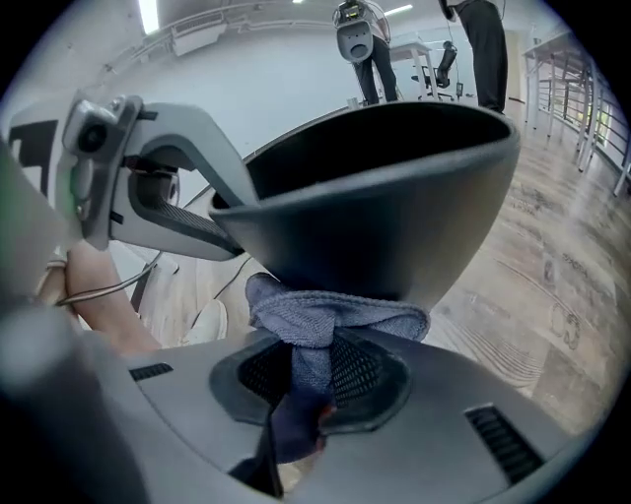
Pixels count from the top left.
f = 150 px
Who is nearer to the camera, pixel (285, 308) or pixel (215, 282)?
[A] pixel (215, 282) [B] pixel (285, 308)
=> [B] pixel (285, 308)
Camera distance of pixel (273, 328)?
[A] 4.3 centimeters [B] 8.3 centimeters
=> [B] 8.3 centimeters
What's the distance between pixel (229, 305) and pixel (227, 143)?
[A] 25.4 centimeters [B] 41.4 centimeters [C] 15.6 centimeters
=> [B] 41.4 centimeters
Is pixel (178, 287) nearer the camera than pixel (213, 125), or is it the reverse?
[A] pixel (178, 287) [B] pixel (213, 125)
=> [B] pixel (213, 125)
